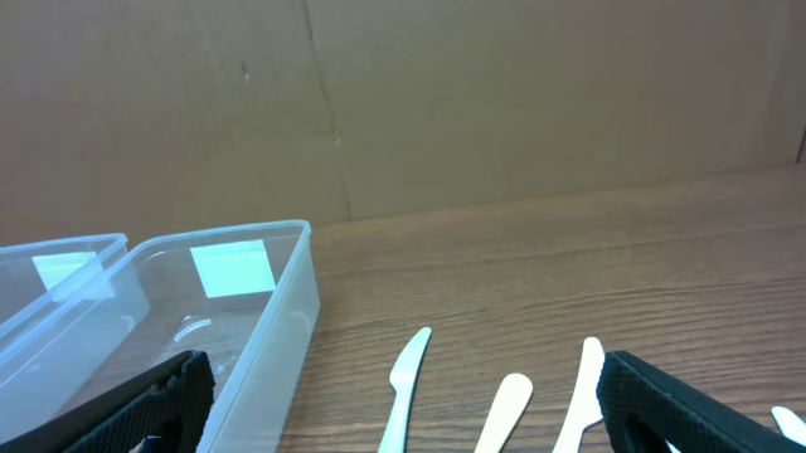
1. How far forward, along the gripper's axis, is the white plastic utensil at pixel (513, 395) from the tips of the jaws?
For the fingertips to be even with the white plastic utensil at pixel (513, 395), the arm must advance 15.4 cm.
2. How far left or right of the fingertips is the white plastic utensil at pixel (513, 395)?
The lateral shift required before the jaws line up with the white plastic utensil at pixel (513, 395) is 8.5 cm right.
3. depth from camera for the knife at pixel (407, 365)
By my estimate, the knife at pixel (407, 365) is 35.0 cm from the camera.
4. how far is the white plastic utensil at pixel (513, 395) off the gripper line vertically in the hand cam
The TCP, moving up or down in the tool frame to center on the white plastic utensil at pixel (513, 395), needs to go 17.3 cm down.
